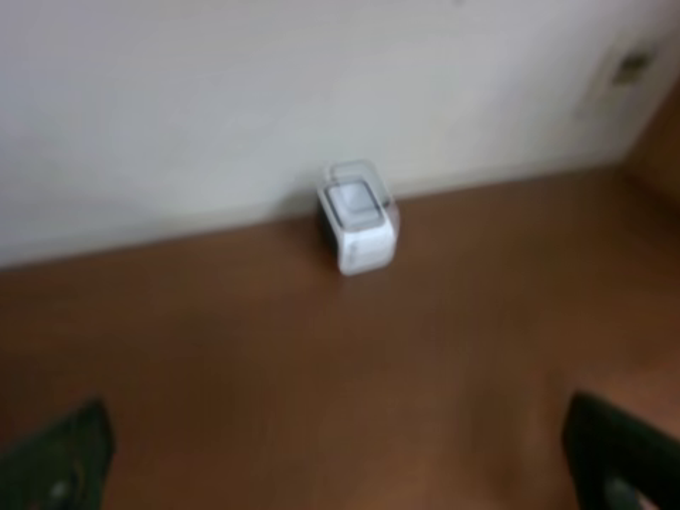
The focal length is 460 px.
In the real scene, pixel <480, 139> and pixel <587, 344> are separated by 38.7 cm, point to point.
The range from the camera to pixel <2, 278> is 57.9 cm.
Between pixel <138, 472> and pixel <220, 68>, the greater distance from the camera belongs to pixel <220, 68>.
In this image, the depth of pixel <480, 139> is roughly 80.9 cm.
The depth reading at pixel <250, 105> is 59.2 cm.
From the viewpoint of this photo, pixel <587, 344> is 61.8 cm away.
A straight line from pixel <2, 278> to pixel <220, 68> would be 38.3 cm long.
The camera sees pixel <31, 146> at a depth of 52.1 cm.
